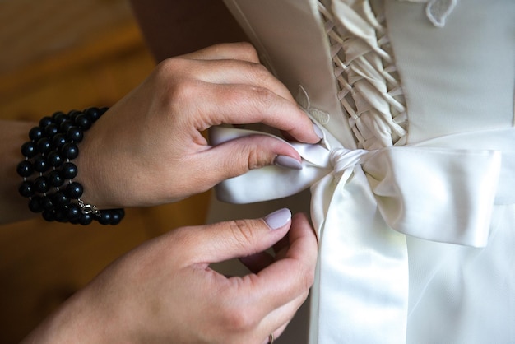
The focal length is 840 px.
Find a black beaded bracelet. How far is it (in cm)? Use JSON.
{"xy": [60, 169], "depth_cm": 48.1}
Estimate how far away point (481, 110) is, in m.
0.411
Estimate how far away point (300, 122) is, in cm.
44.0
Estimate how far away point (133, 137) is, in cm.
44.7
